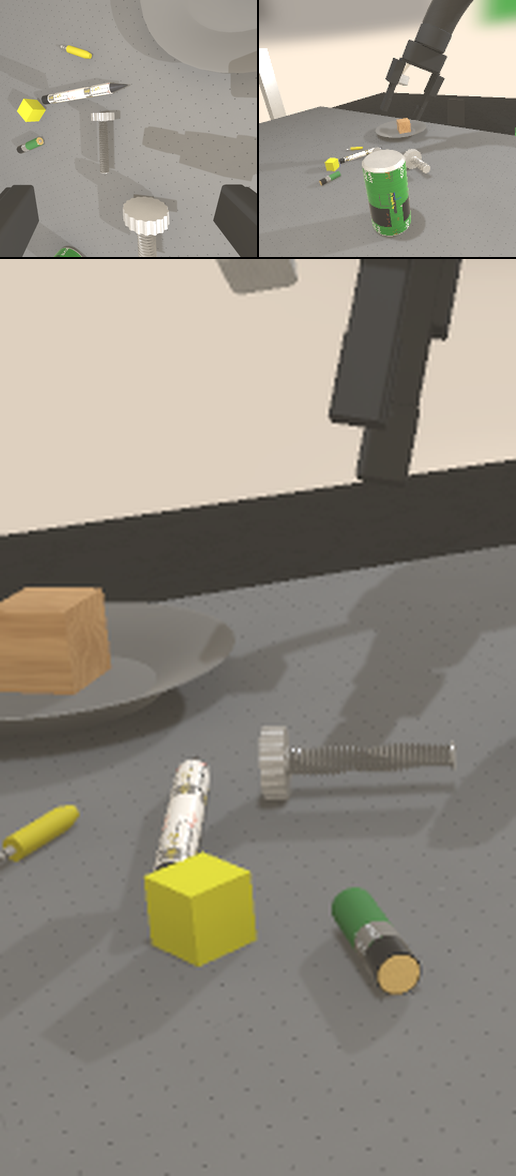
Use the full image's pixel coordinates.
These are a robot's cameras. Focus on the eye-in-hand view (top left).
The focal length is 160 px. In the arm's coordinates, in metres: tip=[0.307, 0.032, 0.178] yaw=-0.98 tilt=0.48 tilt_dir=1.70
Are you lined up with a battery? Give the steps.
Battery: pixel (30, 145)
Spot straight below the gripper: (158, 150)
Gap right in the image ≈ -0.194 m
Gap up in the image ≈ -0.009 m (measured in the arm's xy plane; from this camera angle, the point appears above the landing spot)
Image right, in the arm's axes = (cos(yaw), sin(yaw)) = (cos(-0.98), sin(-0.98)) = (0.557, -0.830)
Image up, in the arm's axes = (-sin(yaw), cos(yaw)) = (0.830, 0.557)
Move = gap right × image right + gap up × image up = -0.194 × (0.557, -0.830) + (-0.009) × (0.830, 0.557) = (-0.116, 0.156) m
New position = tip + move = (0.307, 0.032) + (-0.116, 0.156) = (0.191, 0.188) m
Length of the move = √((-0.116)² + 0.156²) = 0.194 m
Lined up (within 0.02 m)? 0.194 ≥ 0.02, so no
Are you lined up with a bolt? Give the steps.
Bolt: pixel (146, 222)
Spot straight below the gripper: (158, 150)
Gap right in the image ≈ -0.003 m
Gap up in the image ≈ -0.059 m
Image right, in the arm's axes = (cos(yaw), sin(yaw)) = (cos(-0.98), sin(-0.98)) = (0.557, -0.830)
Image up, in the arm's axes = (-sin(yaw), cos(yaw)) = (0.830, 0.557)
Move = gap right × image right + gap up × image up = -0.003 × (0.557, -0.830) + (-0.059) × (0.830, 0.557) = (-0.051, -0.030) m
New position = tip + move = (0.307, 0.032) + (-0.051, -0.030) = (0.256, 0.002) m
Length of the move = √((-0.051)² + (-0.030)²) = 0.059 m
Lined up (within 0.02 m)? 0.059 ≥ 0.02, so no
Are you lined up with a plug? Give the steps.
Plug: pixel (77, 52)
Spot straight below the gripper: (158, 150)
Gap right in the image ≈ -0.104 m
Gap up in the image ≈ 0.121 m
Image right, in the arm's axes = (cos(yaw), sin(yaw)) = (cos(-0.98), sin(-0.98)) = (0.557, -0.830)
Image up, in the arm's axes = (-sin(yaw), cos(yaw)) = (0.830, 0.557)
Move = gap right × image right + gap up × image up = -0.104 × (0.557, -0.830) + 0.121 × (0.830, 0.557) = (0.043, 0.154) m
New position = tip + move = (0.307, 0.032) + (0.043, 0.154) = (0.350, 0.186) m
Length of the move = √(0.043² + 0.154²) = 0.160 m
Lined up (within 0.02 m)? 0.160 ≥ 0.02, so no
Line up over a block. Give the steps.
Block: pixel (30, 110)
Spot straight below the gripper: (158, 150)
Gap right in the image ≈ -0.176 m
Gap up in the image ≈ 0.047 m
Image right, in the arm's axes = (cos(yaw), sin(yaw)) = (cos(-0.98), sin(-0.98)) = (0.557, -0.830)
Image up, in the arm's axes = (-sin(yaw), cos(yaw)) = (0.830, 0.557)
Move = gap right × image right + gap up × image up = -0.176 × (0.557, -0.830) + 0.047 × (0.830, 0.557) = (-0.059, 0.172) m
New position = tip + move = (0.307, 0.032) + (-0.059, 0.172) = (0.248, 0.204) m
Length of the move = √((-0.059)² + 0.172²) = 0.182 m
Lined up already (within 0.02 m)? 0.182 ≥ 0.02, so no
